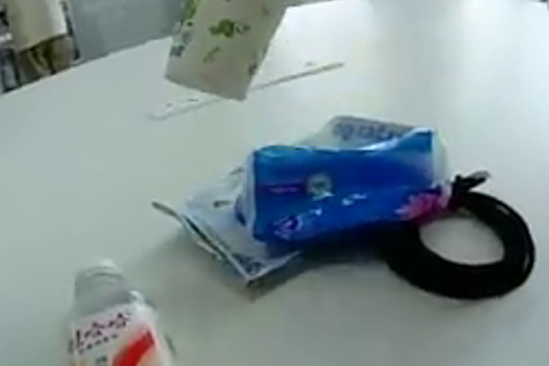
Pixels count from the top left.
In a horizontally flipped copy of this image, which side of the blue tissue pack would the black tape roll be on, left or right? left
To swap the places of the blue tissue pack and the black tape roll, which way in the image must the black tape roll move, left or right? left
